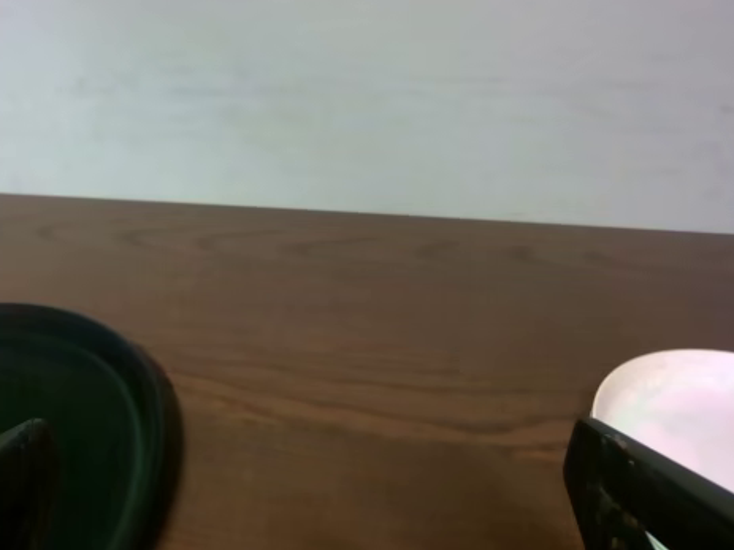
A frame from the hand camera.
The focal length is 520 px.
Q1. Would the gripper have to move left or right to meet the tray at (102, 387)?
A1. left

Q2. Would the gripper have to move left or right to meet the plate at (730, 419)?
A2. right

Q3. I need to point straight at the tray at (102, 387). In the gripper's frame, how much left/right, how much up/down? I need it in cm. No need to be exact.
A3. 14 cm left / 15 cm down

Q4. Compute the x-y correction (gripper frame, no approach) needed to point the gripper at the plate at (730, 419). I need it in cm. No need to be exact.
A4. 25 cm right / 13 cm down

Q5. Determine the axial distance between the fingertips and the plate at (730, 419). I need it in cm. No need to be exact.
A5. around 17 cm

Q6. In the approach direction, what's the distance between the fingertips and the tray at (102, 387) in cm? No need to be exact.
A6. around 22 cm

